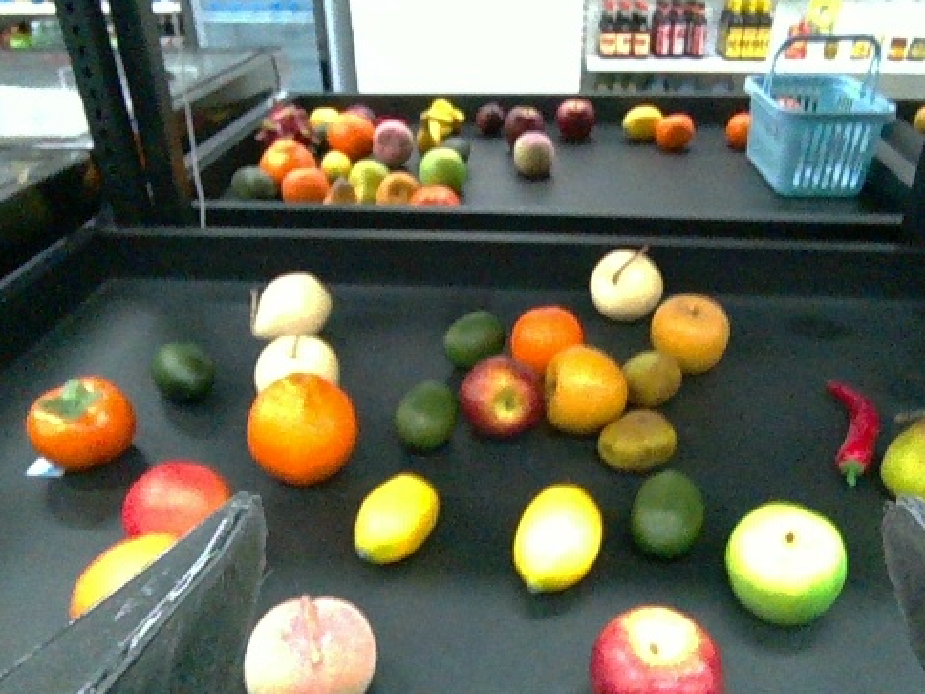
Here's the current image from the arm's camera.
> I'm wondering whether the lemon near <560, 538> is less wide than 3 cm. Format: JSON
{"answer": false}
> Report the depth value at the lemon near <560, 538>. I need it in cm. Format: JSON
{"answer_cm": 57.1}
